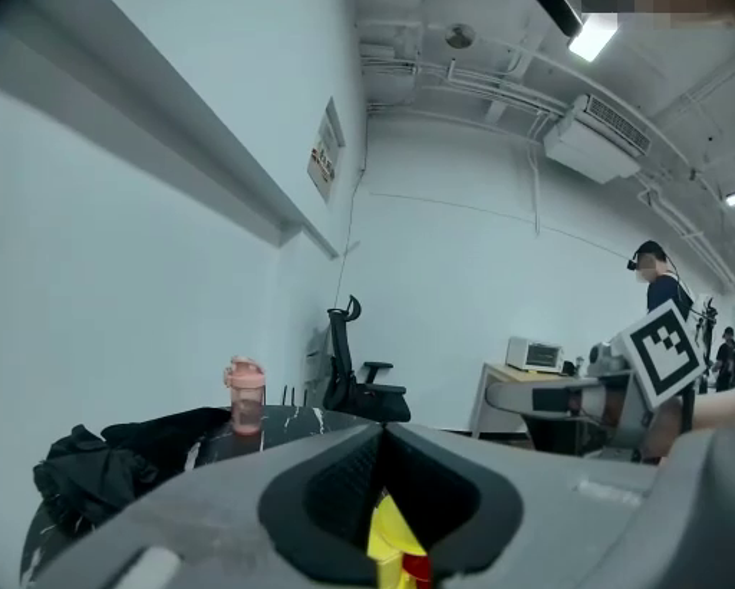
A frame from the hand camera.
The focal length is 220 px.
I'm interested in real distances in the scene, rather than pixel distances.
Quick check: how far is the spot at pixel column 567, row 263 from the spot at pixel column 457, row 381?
The distance of the spot at pixel column 567, row 263 from the spot at pixel column 457, row 381 is about 1.60 m.
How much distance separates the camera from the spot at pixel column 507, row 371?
The picture puts the spot at pixel column 507, row 371 at a depth of 1.39 m.
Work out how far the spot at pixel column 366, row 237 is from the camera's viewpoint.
The distance from the camera to the spot at pixel column 366, row 237 is 1.84 m.
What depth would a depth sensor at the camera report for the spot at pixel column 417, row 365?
The spot at pixel column 417, row 365 has a depth from the camera of 1.70 m.
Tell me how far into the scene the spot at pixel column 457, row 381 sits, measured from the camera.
Measured from the camera, the spot at pixel column 457, row 381 is 1.66 m away.
